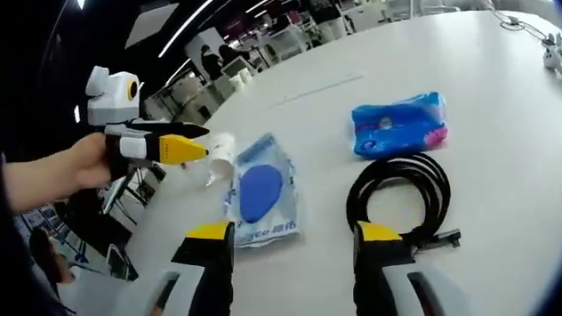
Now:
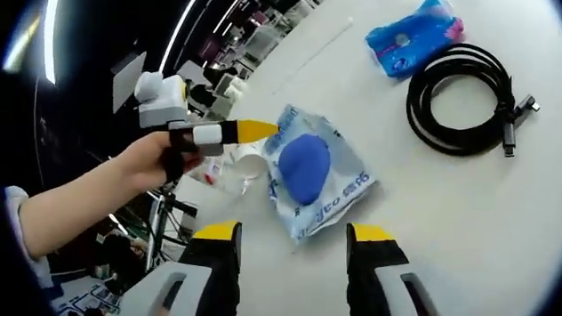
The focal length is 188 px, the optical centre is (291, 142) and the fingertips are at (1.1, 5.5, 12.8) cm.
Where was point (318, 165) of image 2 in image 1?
[268, 196]
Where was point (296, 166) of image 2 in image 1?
[252, 188]
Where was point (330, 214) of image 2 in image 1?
[257, 239]
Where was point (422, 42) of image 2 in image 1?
[401, 133]
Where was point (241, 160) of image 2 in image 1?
[213, 161]
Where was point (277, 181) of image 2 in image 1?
[236, 191]
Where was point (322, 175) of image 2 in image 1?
[267, 206]
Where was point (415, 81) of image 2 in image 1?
[369, 170]
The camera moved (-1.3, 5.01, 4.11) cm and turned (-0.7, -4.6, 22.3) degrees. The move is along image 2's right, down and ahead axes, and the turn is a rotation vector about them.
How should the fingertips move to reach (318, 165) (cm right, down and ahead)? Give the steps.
In image 1: (268, 196)
Lens distortion: too large to triangulate
Depth by eye ≈ 21.3 cm
Right of the camera = (x - centre x) × depth / focal length = (318 - 291) × 21.3 / 188 = 3.1 cm
Down from the camera = (y - centre y) × depth / focal length = (165 - 142) × 21.3 / 188 = 2.6 cm
Offset = (right, down, depth) - fingertips = (3.1, 2.6, 21.3) - (1.1, 5.5, 12.8) = (2.0, -2.9, 8.5) cm
Between the fingers? no
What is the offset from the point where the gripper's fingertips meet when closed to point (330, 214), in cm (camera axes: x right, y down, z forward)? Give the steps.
In image 1: (257, 239)
Lens distortion: too large to triangulate
Depth by eye ≈ 14.9 cm
Right of the camera ≈ 3.3 cm
Down from the camera ≈ 6.1 cm
Offset = (right, down, depth) - fingertips = (3.3, 6.1, 14.9) - (1.1, 5.5, 12.8) = (2.2, 0.6, 2.1) cm
Between the fingers? no
